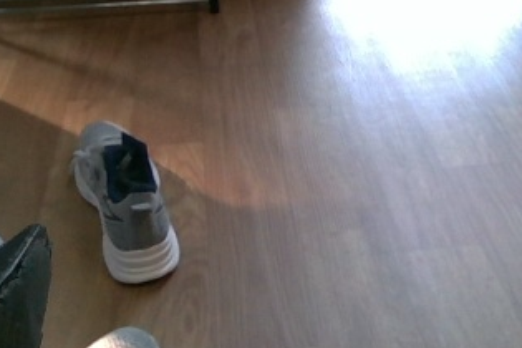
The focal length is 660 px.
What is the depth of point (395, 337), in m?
0.695
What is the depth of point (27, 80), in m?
1.114
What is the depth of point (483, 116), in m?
1.029
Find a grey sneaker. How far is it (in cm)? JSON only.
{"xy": [115, 174], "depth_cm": 70.4}
